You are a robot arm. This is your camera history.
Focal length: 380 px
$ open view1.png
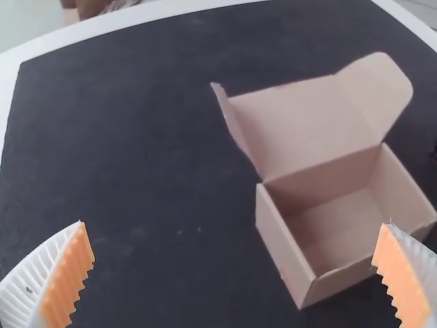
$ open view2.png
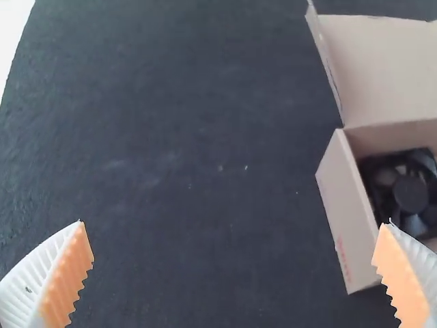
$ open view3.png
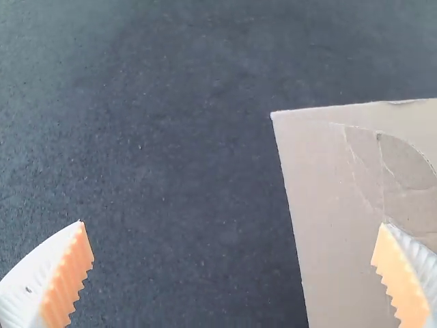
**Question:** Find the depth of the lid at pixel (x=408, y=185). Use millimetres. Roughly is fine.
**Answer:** It's 187 millimetres away.

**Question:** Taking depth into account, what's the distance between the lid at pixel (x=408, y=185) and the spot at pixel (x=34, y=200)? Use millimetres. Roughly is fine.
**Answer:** Somewhere around 268 millimetres.

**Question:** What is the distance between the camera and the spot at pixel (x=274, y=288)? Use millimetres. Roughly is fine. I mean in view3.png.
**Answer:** Estimated at 260 millimetres.

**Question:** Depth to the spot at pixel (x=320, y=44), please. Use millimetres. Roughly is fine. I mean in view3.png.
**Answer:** Roughly 379 millimetres from the viewpoint.

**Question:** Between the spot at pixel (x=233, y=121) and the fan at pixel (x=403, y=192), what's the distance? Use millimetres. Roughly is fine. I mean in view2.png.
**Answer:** Somewhere around 196 millimetres.

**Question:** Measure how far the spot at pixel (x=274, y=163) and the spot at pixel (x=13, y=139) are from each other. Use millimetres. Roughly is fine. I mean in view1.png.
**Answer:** I'd say 497 millimetres.

